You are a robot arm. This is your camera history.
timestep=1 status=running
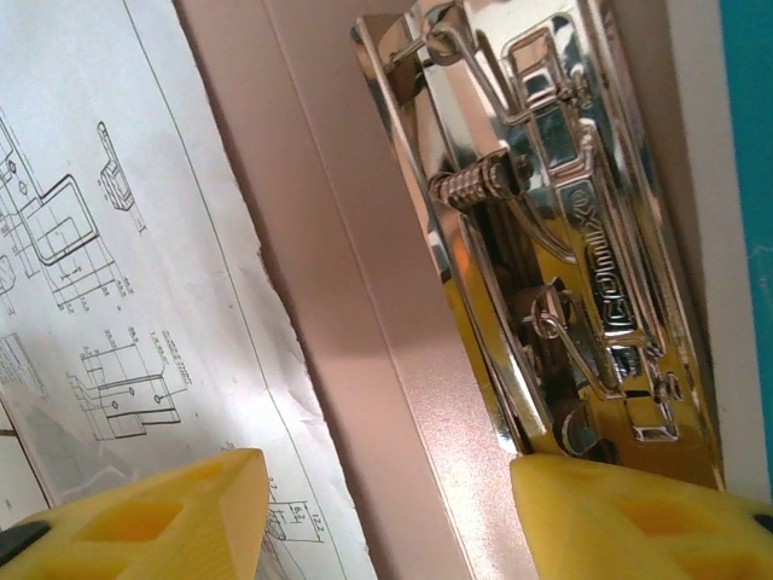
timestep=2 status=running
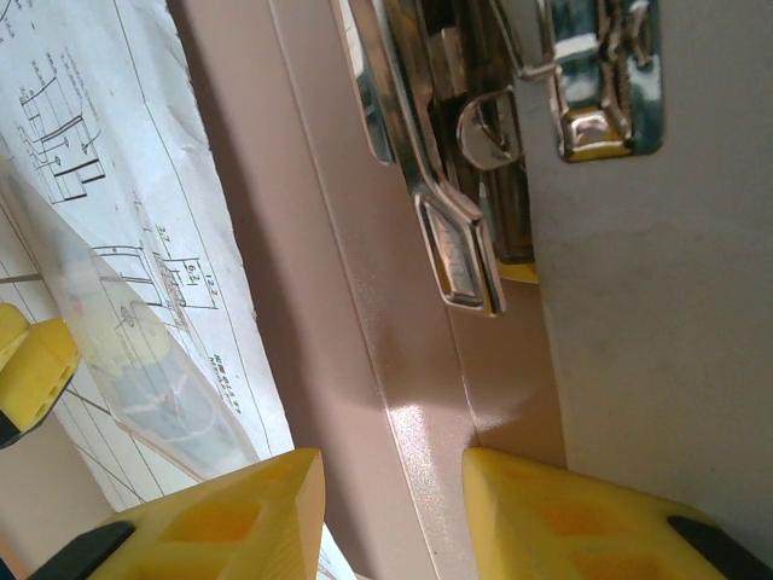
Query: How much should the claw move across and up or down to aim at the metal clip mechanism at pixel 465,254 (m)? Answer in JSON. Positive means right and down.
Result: {"right_m": 0.009, "down_m": -0.048}
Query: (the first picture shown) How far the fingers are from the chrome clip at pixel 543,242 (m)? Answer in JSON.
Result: {"answer_m": 0.051}
